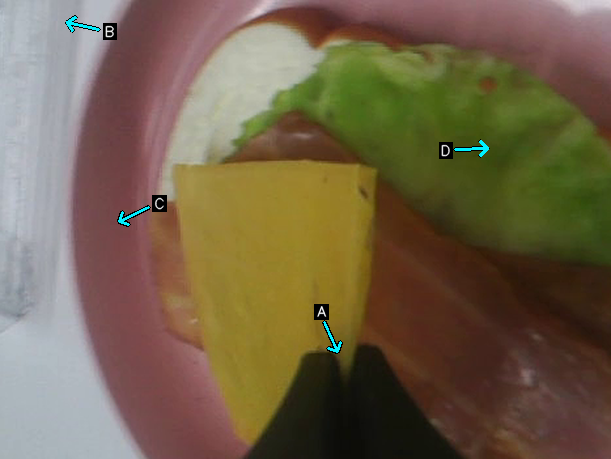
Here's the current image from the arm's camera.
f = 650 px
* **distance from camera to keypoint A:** 12 cm
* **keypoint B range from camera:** 22 cm
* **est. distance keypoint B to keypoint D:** 16 cm
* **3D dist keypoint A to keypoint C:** 10 cm
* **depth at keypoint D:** 14 cm
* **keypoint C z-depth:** 20 cm
